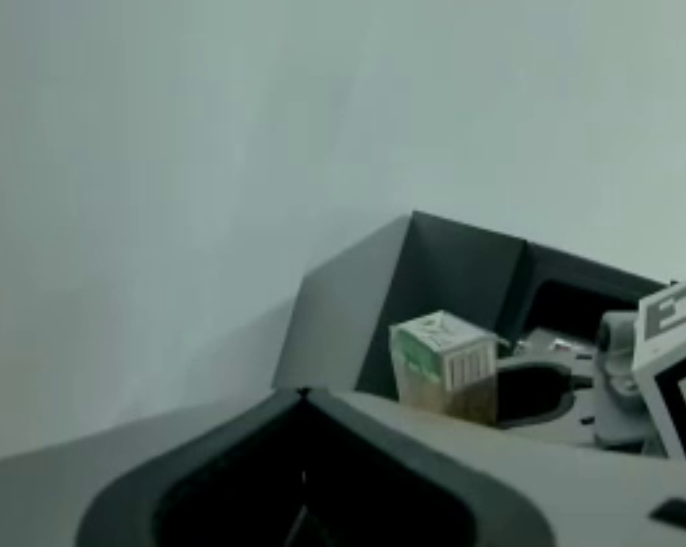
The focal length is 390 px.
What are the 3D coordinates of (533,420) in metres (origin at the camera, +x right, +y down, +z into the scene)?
(0.103, 0.081, 0.205)

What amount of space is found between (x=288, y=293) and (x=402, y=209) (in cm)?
26.1

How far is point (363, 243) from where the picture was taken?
2.388 feet

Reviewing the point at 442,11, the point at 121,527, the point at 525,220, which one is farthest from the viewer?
the point at 525,220

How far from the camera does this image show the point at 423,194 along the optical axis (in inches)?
28.34

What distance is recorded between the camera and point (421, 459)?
0.261 feet

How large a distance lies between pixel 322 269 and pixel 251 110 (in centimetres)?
31.4

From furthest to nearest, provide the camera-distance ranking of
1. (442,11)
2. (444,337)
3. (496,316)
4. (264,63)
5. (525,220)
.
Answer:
(525,220)
(442,11)
(264,63)
(496,316)
(444,337)

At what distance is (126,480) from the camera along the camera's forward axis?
6.5cm

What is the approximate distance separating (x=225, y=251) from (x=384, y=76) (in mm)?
421

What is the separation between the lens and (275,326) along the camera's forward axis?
2.210ft

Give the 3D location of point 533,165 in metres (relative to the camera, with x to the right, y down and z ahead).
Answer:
(0.386, -0.205, 0.738)

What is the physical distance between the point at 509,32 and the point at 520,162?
26.1 centimetres

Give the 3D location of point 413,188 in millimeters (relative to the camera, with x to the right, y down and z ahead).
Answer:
(132, -154, 714)

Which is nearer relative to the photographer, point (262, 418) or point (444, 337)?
point (262, 418)

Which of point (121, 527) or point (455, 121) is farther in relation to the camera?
point (455, 121)

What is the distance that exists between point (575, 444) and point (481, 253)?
1.056 feet

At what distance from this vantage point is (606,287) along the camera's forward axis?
430 millimetres

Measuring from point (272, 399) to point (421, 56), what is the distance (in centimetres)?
71.4

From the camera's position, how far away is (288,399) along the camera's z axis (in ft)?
0.349

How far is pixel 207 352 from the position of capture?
66.7cm

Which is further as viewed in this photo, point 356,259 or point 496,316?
point 356,259

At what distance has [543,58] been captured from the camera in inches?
26.97
